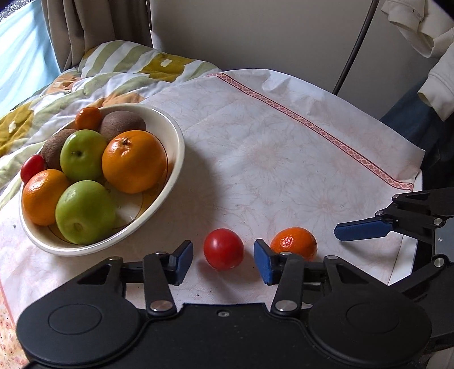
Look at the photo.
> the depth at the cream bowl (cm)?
~18.8 cm.
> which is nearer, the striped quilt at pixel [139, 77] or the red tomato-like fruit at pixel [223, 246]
The red tomato-like fruit.
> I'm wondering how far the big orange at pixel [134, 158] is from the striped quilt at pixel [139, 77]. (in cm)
~65.8 cm.
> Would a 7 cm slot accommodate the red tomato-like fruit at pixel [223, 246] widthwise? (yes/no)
Yes.
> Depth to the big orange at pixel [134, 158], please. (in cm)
~16.5 cm.
